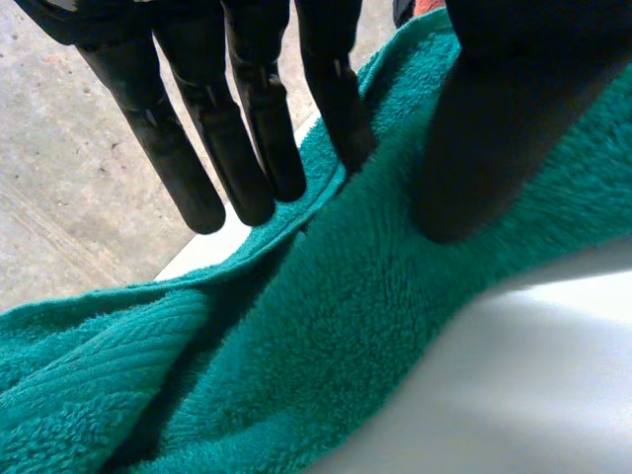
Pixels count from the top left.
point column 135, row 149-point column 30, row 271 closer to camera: point column 30, row 271
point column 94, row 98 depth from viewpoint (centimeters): 52.5
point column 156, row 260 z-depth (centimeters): 54.8
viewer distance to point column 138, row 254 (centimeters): 53.5
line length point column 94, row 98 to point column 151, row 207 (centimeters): 16.5
